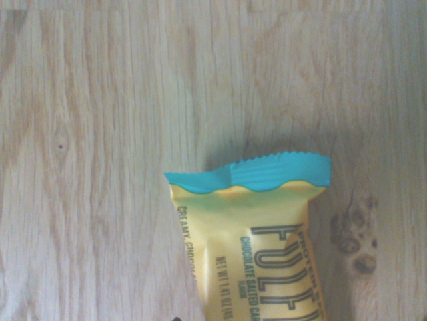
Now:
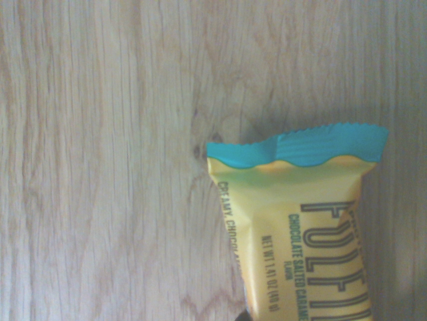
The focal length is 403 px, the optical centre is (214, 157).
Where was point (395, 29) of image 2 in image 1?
out of view
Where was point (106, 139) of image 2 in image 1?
[165, 170]
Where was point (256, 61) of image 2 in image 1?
[303, 95]
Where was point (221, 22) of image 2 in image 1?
[269, 61]
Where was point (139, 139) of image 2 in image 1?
[195, 169]
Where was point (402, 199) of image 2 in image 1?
out of view
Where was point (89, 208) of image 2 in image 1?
[150, 235]
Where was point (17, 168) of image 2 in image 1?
[86, 198]
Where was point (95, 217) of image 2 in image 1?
[156, 242]
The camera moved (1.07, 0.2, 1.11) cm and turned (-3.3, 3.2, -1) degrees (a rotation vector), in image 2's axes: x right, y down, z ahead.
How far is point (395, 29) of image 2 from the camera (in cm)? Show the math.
Match in image 1: out of view, so can't triangulate
Depth ≈ 14.3 cm
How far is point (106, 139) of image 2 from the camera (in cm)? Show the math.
Match in image 1: (165, 170)
Lens distortion: small
Without the rotation = (165, 170) rotated by (3.3, -3.2, 1) degrees = (142, 146)
Disparity in x = 142 - 106 = 36 px
Pixels from centre = 142 - 214 = -72 px
Depth = (focal length × move right - pixels from centre × move ahead) / disparity = (403 × 1.07 - (-72) × 1.11) / 36 = (431.21 - (-79.92)) / 36 = 511.13 / 36 = 14.2 cm
